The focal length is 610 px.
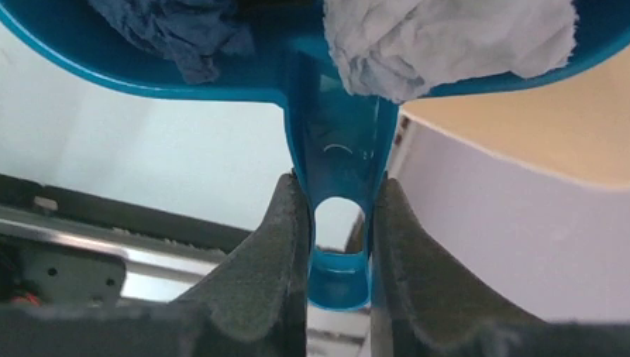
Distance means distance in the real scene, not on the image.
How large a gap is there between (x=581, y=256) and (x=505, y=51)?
0.304 metres

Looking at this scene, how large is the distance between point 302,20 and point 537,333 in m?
0.088

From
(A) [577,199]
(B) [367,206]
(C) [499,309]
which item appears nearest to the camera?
(C) [499,309]

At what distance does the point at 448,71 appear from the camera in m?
0.092

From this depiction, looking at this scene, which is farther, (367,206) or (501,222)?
(501,222)

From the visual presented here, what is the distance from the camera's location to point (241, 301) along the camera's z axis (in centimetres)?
8.0

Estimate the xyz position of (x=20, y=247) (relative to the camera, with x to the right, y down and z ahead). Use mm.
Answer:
(-205, 47, 442)

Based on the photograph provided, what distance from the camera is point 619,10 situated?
0.097 m

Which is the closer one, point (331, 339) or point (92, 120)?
point (92, 120)

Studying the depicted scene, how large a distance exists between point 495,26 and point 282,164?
15.60 inches

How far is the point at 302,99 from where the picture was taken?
0.388 ft

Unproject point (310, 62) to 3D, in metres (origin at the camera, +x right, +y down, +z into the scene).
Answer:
(-0.001, -0.022, 0.115)

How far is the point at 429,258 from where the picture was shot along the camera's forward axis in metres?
0.097

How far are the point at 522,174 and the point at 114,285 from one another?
308 mm

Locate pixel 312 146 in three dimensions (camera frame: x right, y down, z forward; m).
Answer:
(0.000, -0.007, 0.127)

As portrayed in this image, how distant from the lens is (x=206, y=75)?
0.337 ft

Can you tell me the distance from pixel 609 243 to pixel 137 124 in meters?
0.318

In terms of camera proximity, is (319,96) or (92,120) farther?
(92,120)

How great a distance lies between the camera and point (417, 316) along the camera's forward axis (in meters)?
0.073

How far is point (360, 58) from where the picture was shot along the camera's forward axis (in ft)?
0.304

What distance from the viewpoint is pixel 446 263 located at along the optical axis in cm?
9.5

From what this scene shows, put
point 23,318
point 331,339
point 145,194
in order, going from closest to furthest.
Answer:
1. point 23,318
2. point 145,194
3. point 331,339

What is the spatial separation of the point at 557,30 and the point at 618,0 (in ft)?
0.068
